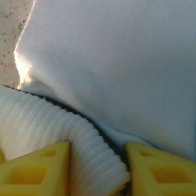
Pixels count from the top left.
Q1. Looking at this frame, how far are the fingertips from the folded ribbed cuff located at x=82, y=145, in meters? Leave out the unit.
A1. 0.010

